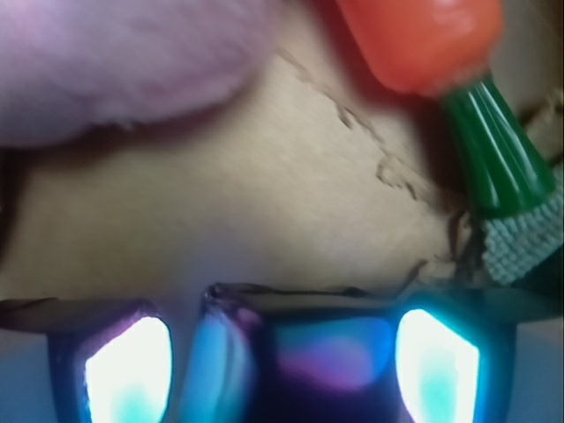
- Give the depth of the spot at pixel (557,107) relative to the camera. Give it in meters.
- 0.067 meters, roughly.
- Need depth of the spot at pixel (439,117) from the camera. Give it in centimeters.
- 7.3 centimeters or so.
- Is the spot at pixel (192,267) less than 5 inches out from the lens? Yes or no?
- yes
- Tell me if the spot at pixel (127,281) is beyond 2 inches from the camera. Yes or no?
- yes
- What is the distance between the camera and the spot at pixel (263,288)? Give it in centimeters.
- Looks like 7.9 centimeters.
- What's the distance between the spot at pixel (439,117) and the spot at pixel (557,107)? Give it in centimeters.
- Roughly 3.3 centimeters in a straight line.
